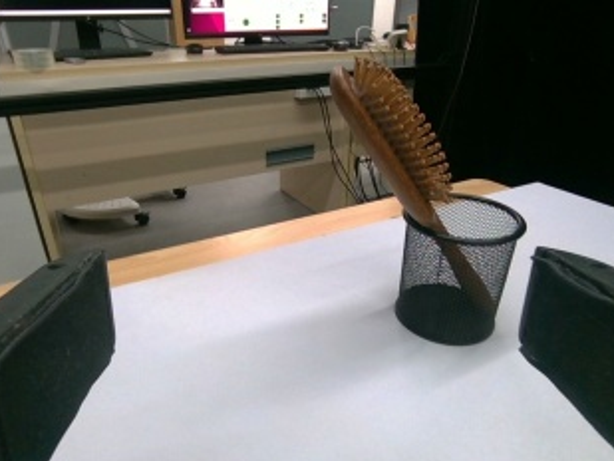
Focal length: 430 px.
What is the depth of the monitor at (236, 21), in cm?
181.6
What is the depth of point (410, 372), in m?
0.322
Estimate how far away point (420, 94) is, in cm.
151.7
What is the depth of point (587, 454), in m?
0.259
